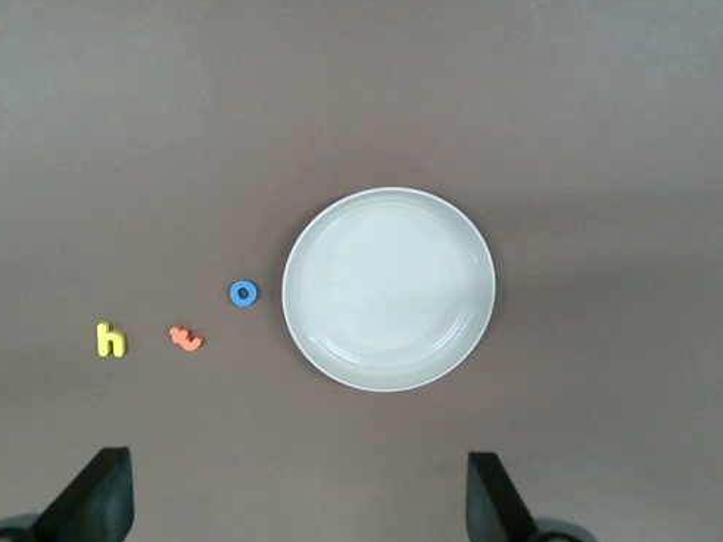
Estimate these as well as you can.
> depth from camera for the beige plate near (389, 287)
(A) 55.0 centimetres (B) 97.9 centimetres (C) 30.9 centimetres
A
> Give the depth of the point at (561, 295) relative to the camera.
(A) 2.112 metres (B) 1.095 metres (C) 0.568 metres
C
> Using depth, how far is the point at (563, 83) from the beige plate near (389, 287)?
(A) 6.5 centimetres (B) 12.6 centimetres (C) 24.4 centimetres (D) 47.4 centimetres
C
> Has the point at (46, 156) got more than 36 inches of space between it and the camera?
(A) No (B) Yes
A
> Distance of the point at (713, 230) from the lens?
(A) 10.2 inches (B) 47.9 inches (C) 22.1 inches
C
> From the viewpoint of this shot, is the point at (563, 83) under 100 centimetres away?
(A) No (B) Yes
B
